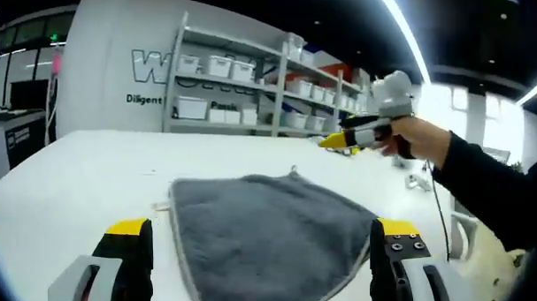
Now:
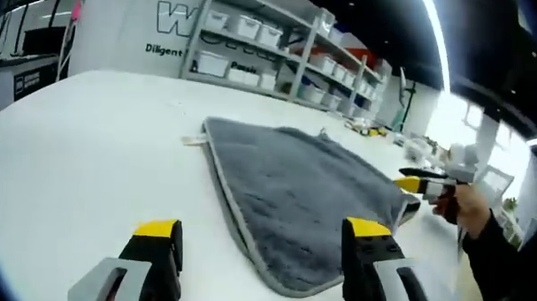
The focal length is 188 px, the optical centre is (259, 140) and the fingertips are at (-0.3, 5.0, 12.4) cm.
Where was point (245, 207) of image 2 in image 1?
[194, 268]
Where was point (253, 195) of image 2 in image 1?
[202, 256]
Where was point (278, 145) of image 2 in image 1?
[238, 197]
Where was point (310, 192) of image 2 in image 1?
[257, 247]
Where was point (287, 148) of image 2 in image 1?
[247, 199]
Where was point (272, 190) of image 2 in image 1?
[221, 249]
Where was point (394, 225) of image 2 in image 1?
[354, 265]
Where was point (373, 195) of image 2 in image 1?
[334, 234]
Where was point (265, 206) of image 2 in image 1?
[212, 265]
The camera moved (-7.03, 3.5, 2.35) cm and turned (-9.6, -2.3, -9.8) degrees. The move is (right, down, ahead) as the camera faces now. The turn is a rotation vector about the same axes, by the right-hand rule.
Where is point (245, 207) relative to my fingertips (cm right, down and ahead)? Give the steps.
Match in image 1: (194, 268)
Lens distortion: too large to triangulate
Depth: about 15.9 cm
Right of the camera: about -1.3 cm
Down from the camera: about 6.0 cm
From the fingertips = (right, down, depth) - fingertips = (-1.3, 6.0, 15.9) - (-0.3, 5.0, 12.4) = (-1.0, 1.0, 3.5) cm
Would closing now pinch that exact spot? no
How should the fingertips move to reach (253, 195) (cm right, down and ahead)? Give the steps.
Match in image 1: (202, 256)
Lens distortion: too large to triangulate
Depth: about 17.6 cm
Right of the camera: about -0.6 cm
Down from the camera: about 5.4 cm
From the fingertips = (right, down, depth) - fingertips = (-0.6, 5.4, 17.6) - (-0.3, 5.0, 12.4) = (-0.3, 0.4, 5.2) cm
Would closing now pinch that exact spot? no
